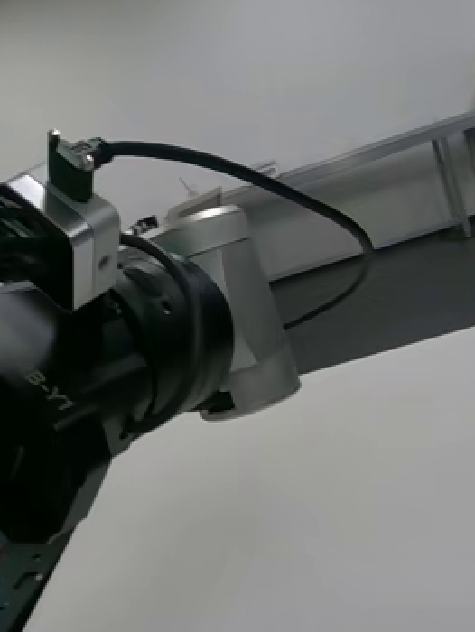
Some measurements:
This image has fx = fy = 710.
Between pixel column 300, row 497 and pixel column 300, row 288, what's closest to the camera?
=> Pixel column 300, row 497, it seems.
Quick one: depth of pixel column 125, row 318, in cm? No need to be exact.
=> Pixel column 125, row 318 sits about 31 cm away.
Please tell me the depth of pixel column 138, row 497 as seen from the camera. Use cm. No need to be exact.
=> 97 cm.
What is the depth value of pixel column 228, row 49, in cm? No need to be exact.
=> 502 cm from the camera.
